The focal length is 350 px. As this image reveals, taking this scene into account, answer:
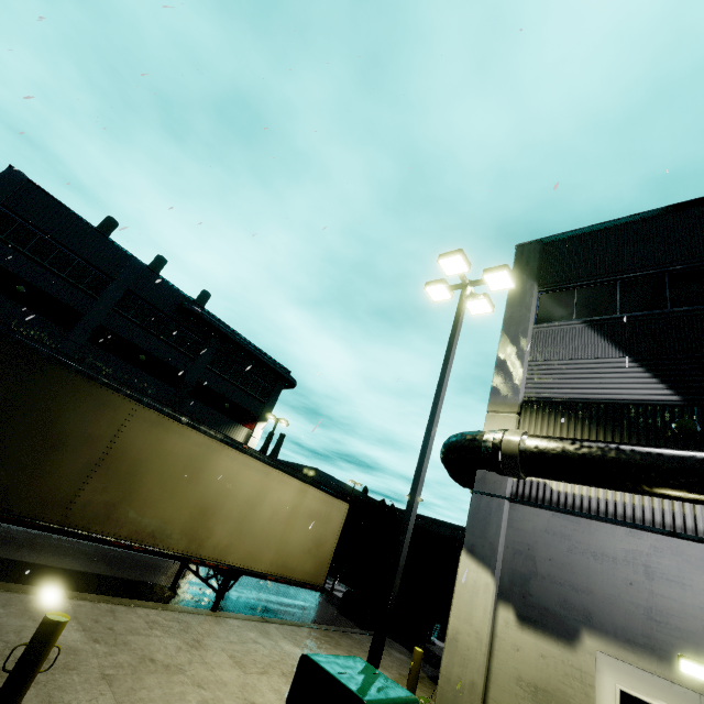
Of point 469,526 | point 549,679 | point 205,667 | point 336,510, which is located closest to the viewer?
point 205,667

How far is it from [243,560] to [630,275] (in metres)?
14.1

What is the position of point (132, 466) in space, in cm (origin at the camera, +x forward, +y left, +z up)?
(740, 461, -242)

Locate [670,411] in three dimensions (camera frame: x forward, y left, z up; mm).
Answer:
(8539, -7725, -1454)

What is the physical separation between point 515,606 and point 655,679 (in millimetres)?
2492

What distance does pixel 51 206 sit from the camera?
23.3 m

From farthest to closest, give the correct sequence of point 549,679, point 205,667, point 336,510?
1. point 336,510
2. point 549,679
3. point 205,667

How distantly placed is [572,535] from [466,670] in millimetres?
3917

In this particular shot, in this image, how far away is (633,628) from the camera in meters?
6.98

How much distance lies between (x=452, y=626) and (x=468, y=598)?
2.39ft

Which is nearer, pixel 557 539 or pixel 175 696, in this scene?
pixel 175 696

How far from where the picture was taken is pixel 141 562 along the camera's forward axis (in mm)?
11398

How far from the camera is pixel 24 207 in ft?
73.2

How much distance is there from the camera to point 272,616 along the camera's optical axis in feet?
36.7

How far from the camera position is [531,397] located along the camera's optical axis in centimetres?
1080

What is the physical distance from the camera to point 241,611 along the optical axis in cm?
1055

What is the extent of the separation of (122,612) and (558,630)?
8.99 m

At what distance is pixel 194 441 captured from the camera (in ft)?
27.4

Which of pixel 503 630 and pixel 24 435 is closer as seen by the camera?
pixel 24 435

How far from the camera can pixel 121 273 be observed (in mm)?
25828

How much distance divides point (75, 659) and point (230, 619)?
449 centimetres

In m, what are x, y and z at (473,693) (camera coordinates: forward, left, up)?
(7.71, -2.66, -7.48)

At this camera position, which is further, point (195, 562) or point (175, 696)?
point (195, 562)
